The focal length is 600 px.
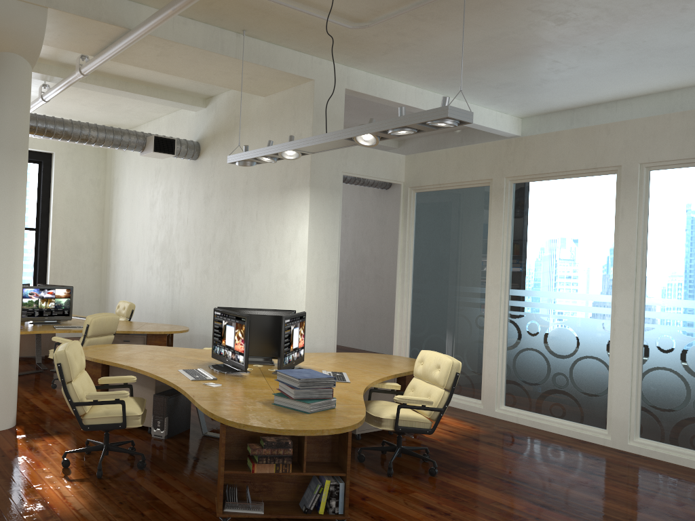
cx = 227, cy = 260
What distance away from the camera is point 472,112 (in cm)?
457

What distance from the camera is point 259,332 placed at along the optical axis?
611 centimetres

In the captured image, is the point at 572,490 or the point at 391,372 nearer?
the point at 572,490

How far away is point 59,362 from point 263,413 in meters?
1.73

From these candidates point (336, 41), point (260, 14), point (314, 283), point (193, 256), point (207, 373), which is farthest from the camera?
point (193, 256)

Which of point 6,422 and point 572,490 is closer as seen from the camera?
point 572,490

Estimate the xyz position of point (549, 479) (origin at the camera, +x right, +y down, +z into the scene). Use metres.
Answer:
(2.78, 1.89, 5.19)

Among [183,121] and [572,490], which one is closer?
[572,490]

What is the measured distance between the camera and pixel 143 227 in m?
11.7

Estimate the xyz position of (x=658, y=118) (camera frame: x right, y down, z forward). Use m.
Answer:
(4.32, -1.42, 6.02)

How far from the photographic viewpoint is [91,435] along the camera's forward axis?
231 inches

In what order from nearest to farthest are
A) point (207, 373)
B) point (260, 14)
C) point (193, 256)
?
1. point (207, 373)
2. point (260, 14)
3. point (193, 256)

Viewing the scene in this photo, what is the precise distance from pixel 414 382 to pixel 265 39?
430 cm

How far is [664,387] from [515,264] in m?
1.99

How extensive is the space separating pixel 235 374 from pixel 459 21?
14.6 ft

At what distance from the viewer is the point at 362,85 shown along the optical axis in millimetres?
8161

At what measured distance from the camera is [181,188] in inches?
414

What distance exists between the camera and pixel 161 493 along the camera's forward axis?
449 centimetres

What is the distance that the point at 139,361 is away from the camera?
5890 millimetres

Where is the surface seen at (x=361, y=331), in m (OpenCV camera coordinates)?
(2.93, 1.55, 13.16)

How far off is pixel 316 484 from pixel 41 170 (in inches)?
418

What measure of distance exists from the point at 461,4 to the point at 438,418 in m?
4.05

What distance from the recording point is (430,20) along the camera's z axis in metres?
6.44
